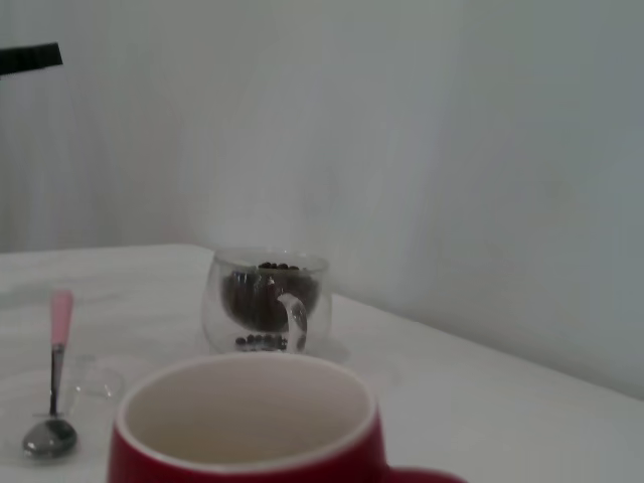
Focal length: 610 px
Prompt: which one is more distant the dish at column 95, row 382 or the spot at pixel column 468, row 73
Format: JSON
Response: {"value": "spot at pixel column 468, row 73"}

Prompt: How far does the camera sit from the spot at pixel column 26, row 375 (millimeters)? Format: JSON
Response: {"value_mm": 433}

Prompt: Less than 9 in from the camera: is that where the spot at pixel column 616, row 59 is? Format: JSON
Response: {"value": false}

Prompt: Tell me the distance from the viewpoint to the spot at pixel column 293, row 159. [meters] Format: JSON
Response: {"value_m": 0.715}

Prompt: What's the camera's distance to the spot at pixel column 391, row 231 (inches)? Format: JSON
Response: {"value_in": 24.7}

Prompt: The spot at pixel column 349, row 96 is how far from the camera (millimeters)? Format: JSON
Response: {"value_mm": 643}

